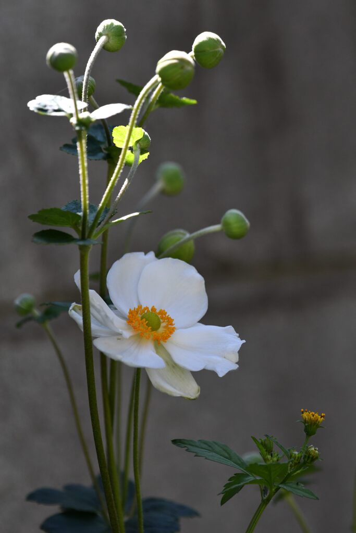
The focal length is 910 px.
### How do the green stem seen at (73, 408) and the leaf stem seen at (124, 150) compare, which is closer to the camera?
the leaf stem

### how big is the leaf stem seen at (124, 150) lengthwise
58 millimeters

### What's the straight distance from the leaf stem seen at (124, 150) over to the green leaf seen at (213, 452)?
116 millimeters

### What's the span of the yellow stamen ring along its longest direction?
19 millimeters

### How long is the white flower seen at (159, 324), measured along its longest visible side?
67 millimeters

